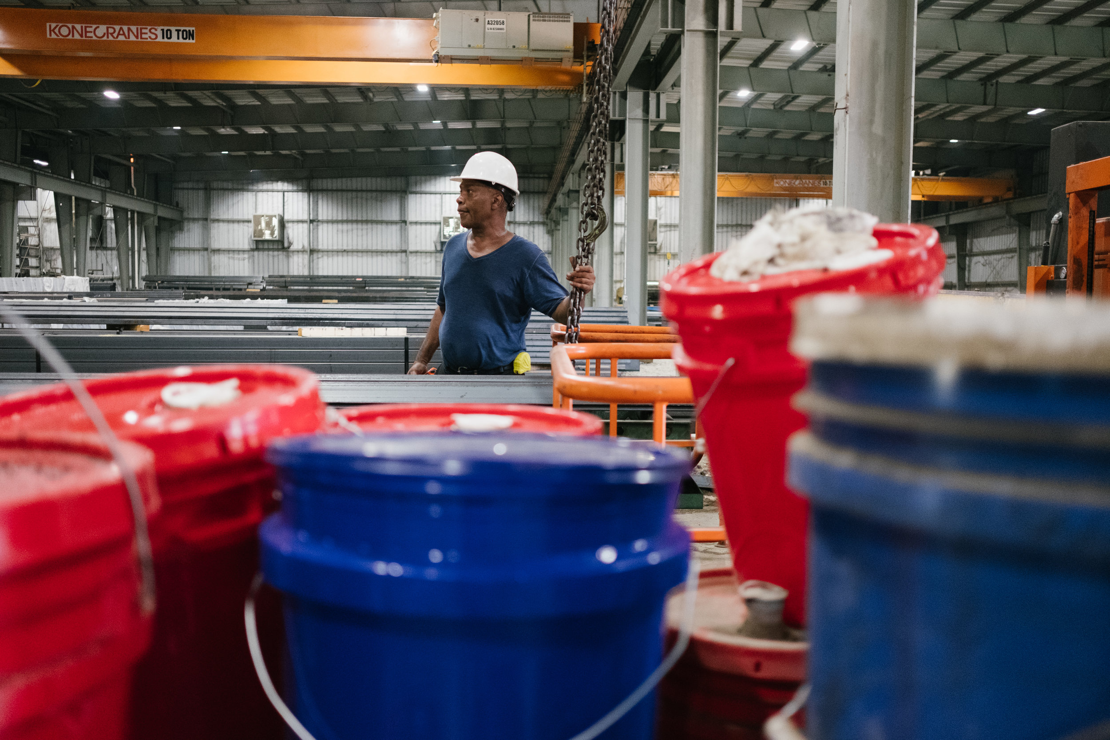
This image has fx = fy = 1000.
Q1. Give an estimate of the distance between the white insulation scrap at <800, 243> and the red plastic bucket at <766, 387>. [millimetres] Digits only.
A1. 143

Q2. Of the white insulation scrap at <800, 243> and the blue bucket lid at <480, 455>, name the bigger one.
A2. blue bucket lid

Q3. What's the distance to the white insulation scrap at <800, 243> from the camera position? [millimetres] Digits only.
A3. 949

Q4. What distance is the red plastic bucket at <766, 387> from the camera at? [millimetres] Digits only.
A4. 925

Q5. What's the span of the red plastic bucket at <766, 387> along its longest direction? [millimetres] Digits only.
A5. 357

